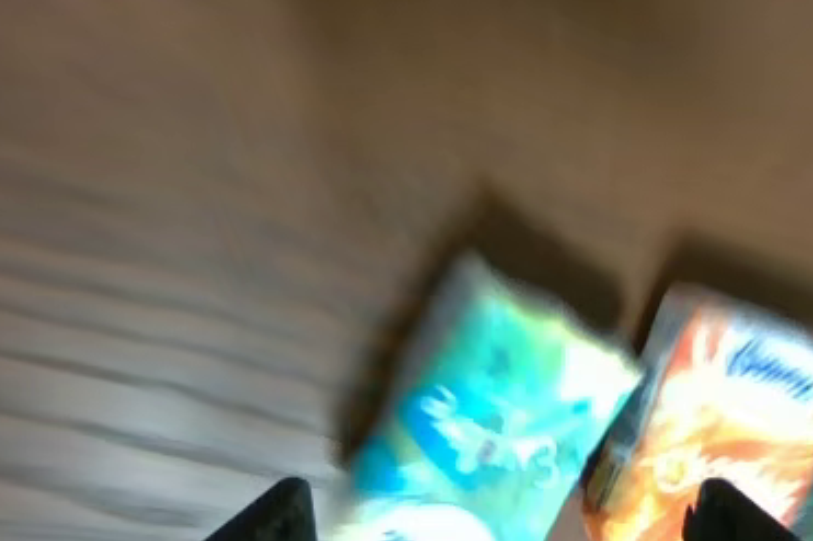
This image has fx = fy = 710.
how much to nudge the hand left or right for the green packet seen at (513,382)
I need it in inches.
right 0.2

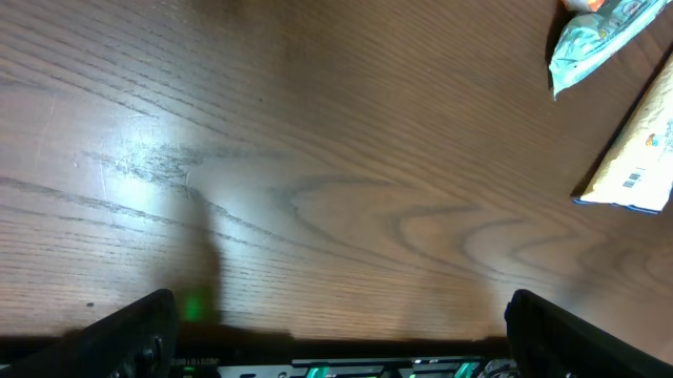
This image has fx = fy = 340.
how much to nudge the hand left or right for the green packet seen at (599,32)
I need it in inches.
right 8.2

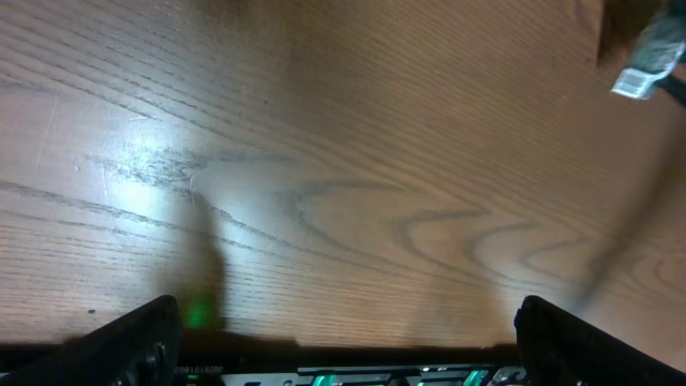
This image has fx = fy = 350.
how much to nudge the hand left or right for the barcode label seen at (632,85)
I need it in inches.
right 9.3

